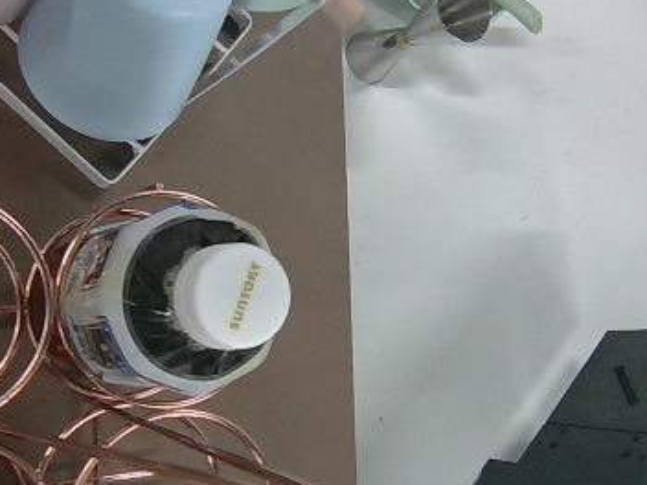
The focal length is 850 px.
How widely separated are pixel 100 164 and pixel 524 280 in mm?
413

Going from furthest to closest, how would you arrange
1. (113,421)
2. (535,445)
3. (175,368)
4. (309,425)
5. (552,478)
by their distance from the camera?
(535,445)
(552,478)
(309,425)
(113,421)
(175,368)

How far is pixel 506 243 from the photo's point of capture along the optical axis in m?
0.728

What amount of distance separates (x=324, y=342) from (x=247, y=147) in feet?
0.405

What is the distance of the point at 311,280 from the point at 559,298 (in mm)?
326

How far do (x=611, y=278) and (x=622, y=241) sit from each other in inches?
1.54

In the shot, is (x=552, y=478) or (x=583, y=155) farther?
(x=583, y=155)

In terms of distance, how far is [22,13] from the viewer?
35.4cm

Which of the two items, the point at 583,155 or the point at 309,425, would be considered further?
the point at 583,155

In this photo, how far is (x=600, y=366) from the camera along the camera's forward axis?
27.67 inches

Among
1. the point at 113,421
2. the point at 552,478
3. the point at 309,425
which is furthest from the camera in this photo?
the point at 552,478

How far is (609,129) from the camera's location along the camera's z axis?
809mm

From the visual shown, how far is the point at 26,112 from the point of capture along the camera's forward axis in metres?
0.430

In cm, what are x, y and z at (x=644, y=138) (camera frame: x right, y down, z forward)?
(30.8, -9.9, 83.2)

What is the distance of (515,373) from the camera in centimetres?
71.7

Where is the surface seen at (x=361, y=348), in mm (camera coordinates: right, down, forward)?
(29, 80, 644)

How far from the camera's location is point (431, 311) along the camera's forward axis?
680 millimetres

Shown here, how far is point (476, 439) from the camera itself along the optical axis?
2.257 feet

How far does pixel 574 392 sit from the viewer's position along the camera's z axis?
696mm

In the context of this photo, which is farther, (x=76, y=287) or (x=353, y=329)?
(x=353, y=329)

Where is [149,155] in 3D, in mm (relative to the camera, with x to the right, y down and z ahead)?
(-94, -47, 467)

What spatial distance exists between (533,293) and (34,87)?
500mm

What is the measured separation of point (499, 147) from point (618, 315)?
0.652 ft
